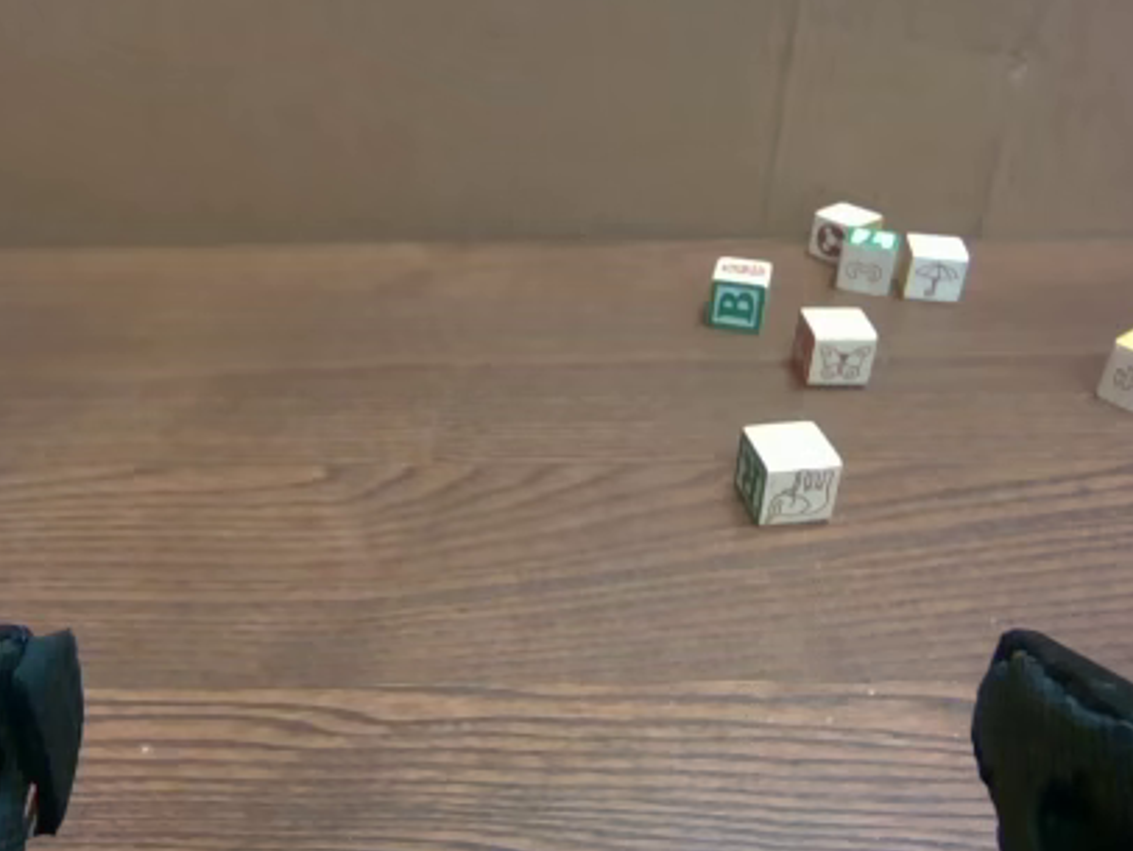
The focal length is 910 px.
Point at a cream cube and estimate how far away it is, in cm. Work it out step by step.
Location: (785, 478)
Endpoints: (789, 422), (789, 523)
Apparent span = 523 − 422 = 101 px
Actual span ≈ 4.0 cm
Distance = focal length × actual span / apparent span = 910 × 4.0 / 101 = 36.0 cm
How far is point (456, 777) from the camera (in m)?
0.268
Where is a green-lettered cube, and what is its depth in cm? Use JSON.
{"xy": [872, 246], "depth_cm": 53.0}
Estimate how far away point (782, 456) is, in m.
0.352
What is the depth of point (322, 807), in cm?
26.0
